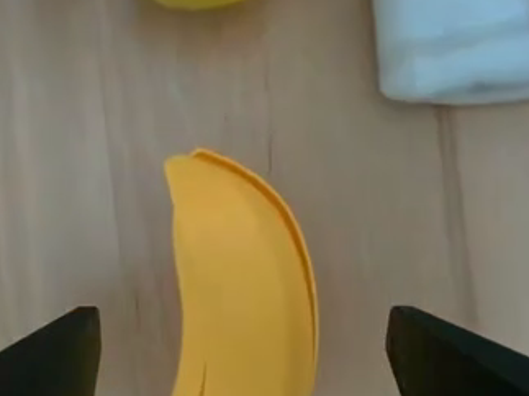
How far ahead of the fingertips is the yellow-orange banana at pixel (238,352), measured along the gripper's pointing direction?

about 0.3 in

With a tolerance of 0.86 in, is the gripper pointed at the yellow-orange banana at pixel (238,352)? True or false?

true

